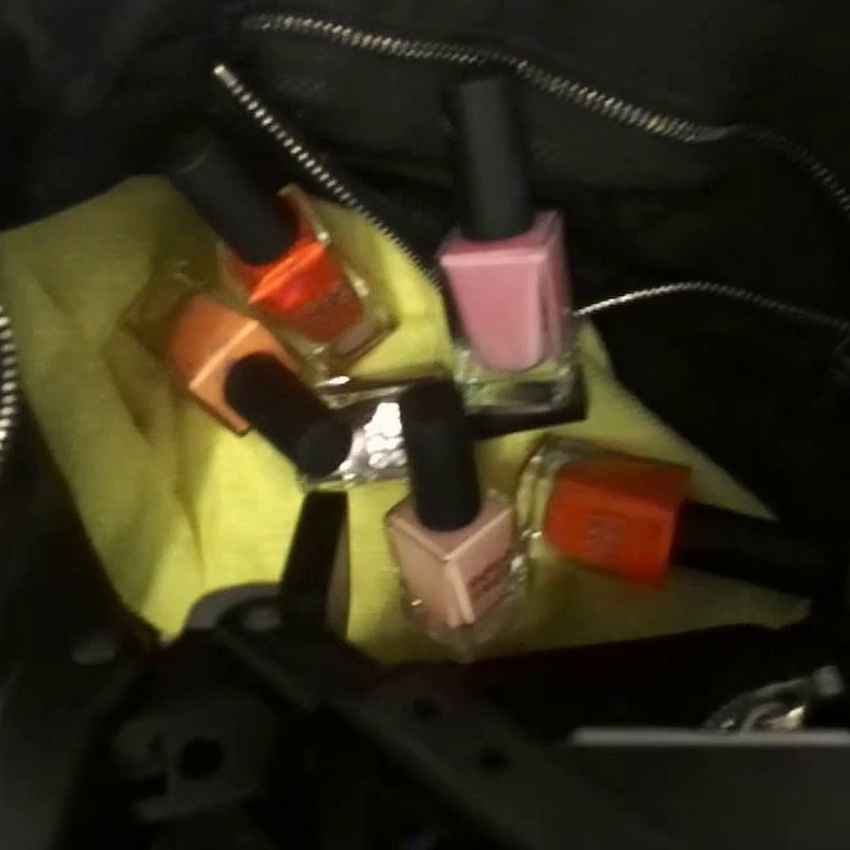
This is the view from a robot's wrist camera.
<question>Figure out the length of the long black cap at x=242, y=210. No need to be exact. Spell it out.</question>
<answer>Four centimetres</answer>
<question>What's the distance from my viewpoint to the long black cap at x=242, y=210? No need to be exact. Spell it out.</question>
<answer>Twenty-one centimetres</answer>
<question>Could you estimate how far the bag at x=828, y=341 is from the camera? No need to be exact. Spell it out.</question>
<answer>Twenty-four centimetres</answer>
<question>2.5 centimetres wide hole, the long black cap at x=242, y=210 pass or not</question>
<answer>Yes</answer>
